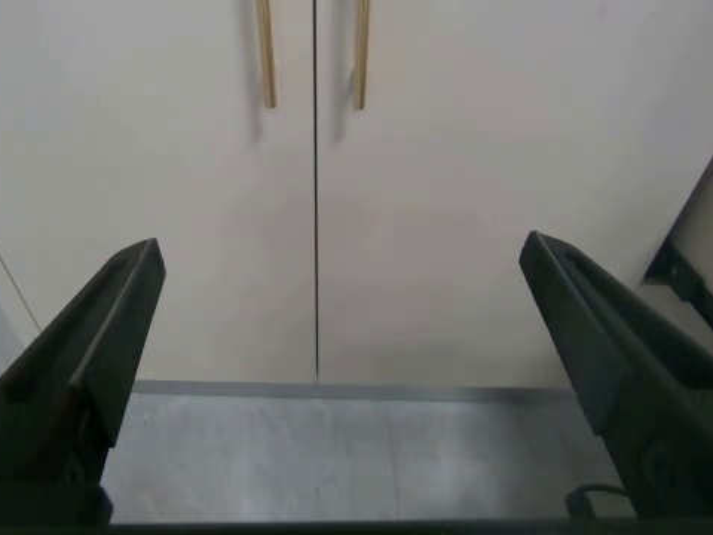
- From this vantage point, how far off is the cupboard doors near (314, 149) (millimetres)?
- 480 mm
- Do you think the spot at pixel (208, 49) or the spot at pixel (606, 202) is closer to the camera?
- the spot at pixel (208, 49)
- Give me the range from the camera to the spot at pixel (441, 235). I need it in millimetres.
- 556 mm
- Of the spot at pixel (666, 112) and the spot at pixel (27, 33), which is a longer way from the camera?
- the spot at pixel (666, 112)
